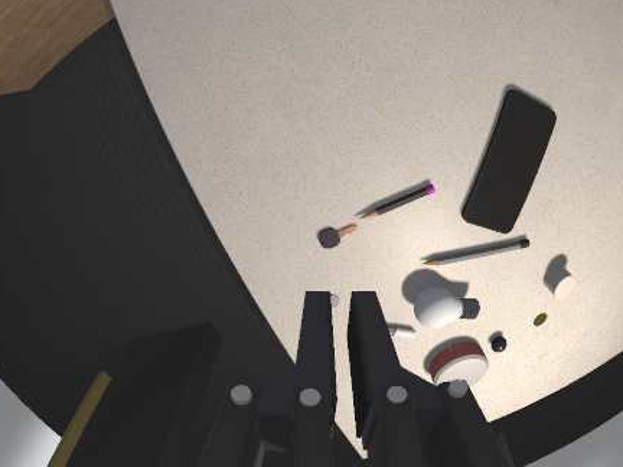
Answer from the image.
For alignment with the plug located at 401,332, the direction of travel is right.
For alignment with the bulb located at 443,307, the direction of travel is right.
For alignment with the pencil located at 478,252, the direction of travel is right.
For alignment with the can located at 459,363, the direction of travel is right.
